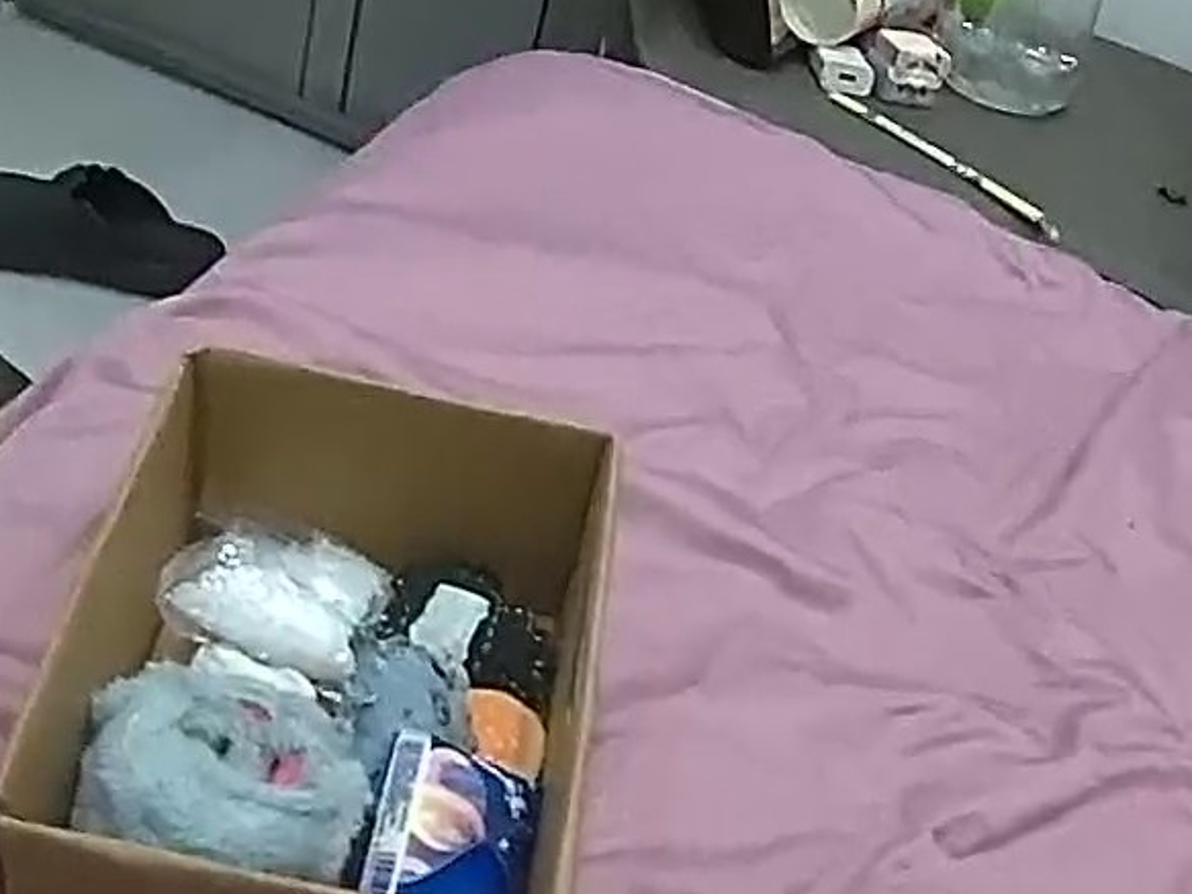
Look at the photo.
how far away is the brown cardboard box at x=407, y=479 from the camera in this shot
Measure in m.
roughly 0.538 metres
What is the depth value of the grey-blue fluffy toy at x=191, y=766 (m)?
roughly 0.413 metres
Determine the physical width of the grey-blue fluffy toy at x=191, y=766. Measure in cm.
roughly 8.2 centimetres
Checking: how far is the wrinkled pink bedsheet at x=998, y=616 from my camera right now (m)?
roughly 0.621 metres
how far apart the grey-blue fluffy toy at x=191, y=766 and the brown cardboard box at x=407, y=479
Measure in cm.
roughly 16.0 centimetres
